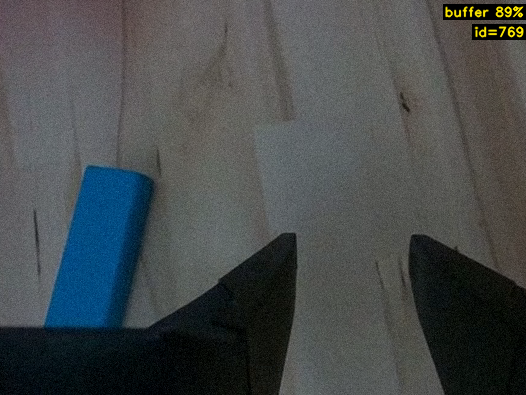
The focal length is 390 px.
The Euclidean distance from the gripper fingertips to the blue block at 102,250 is 0.108 m.
